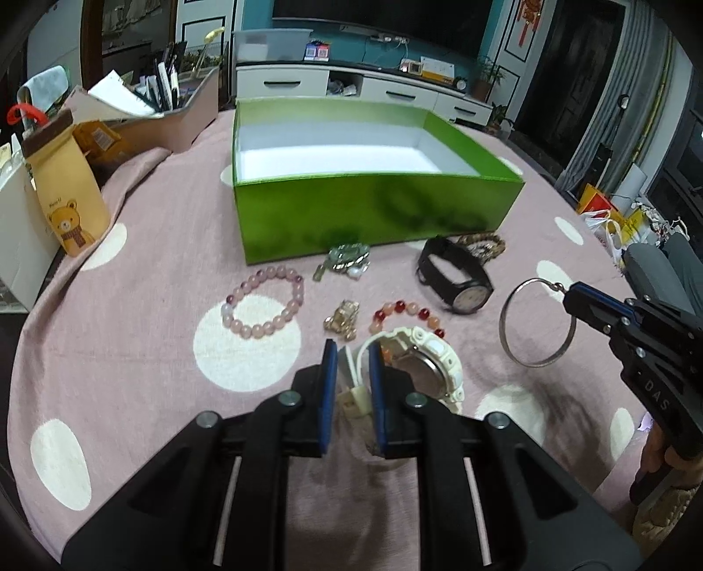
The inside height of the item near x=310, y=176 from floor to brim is 0.071 m.
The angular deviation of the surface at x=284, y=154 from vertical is 87 degrees.
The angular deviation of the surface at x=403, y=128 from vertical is 1 degree.
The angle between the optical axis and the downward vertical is 39 degrees.
